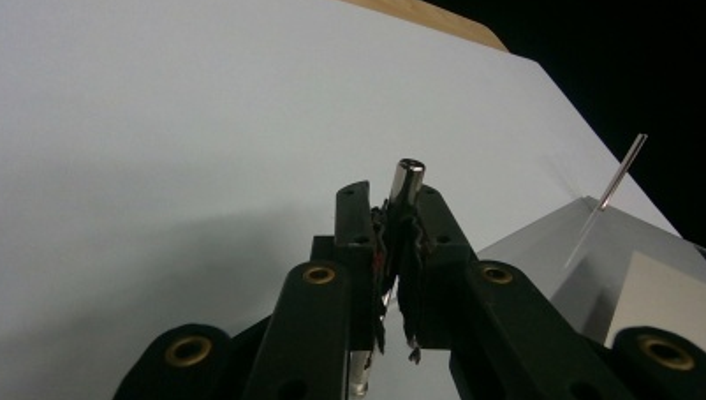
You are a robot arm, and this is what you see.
- Quick check: how far is the small metal pin at pixel x=407, y=178 from point x=111, y=330 in cm? Format: JSON
- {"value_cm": 7.8}
- How far does the small metal pin at pixel x=407, y=178 lie from the point of view of this shot in cm? Format: JSON
- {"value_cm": 9.0}
- I want the one farther from the camera, point x=576, y=303 or point x=386, y=377. Format: JSON
- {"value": "point x=576, y=303"}
